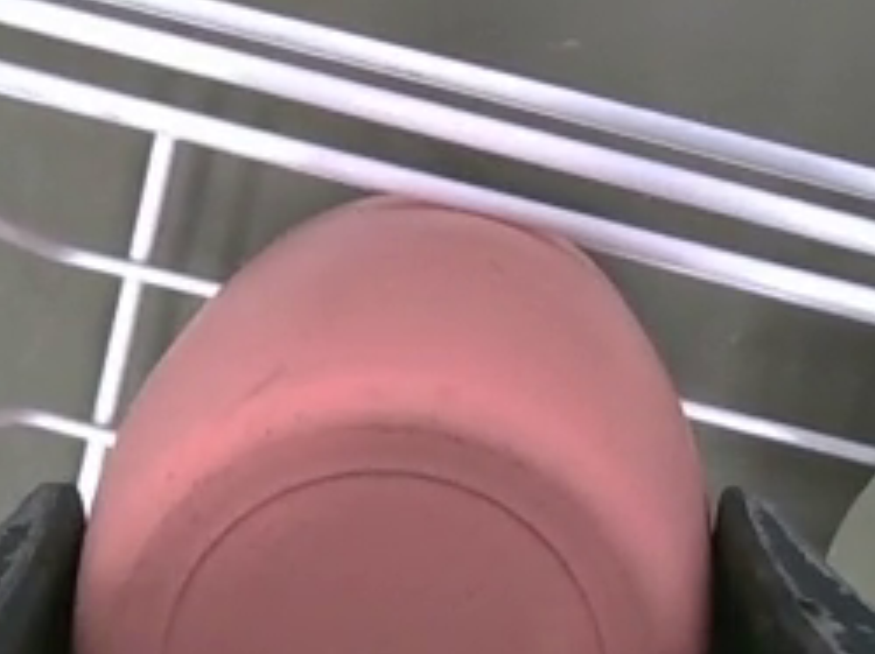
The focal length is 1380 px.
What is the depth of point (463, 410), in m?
0.111
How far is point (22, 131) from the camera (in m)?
0.230
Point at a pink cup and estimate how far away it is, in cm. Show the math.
Pixel: (390, 624)
Edge pixels: (82, 582), (705, 582)
Size in the image = 705 - 82 = 623 px
Actual size ≈ 5.2 cm
Distance from the camera = focal length * actual size / size in the image = 1380 * 5.2 / 623 = 11.5 cm
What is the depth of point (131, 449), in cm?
11.8
